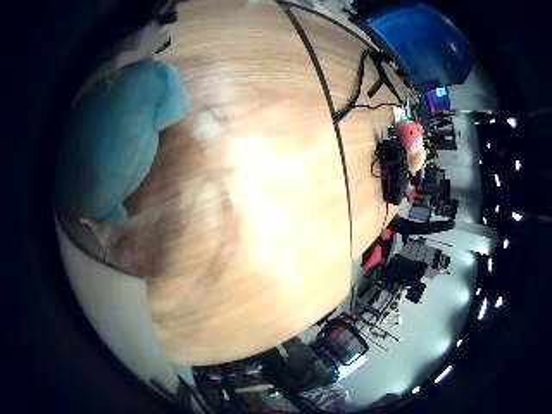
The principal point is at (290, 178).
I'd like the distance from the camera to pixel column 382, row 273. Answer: Approx. 182.6 cm
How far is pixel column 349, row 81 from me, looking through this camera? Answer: Approx. 22.6 cm
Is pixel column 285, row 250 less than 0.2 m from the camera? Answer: Yes
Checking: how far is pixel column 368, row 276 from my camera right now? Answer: Approx. 203.5 cm
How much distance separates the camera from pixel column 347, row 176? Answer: Approx. 24.1 cm
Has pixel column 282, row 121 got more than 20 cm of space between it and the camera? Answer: No
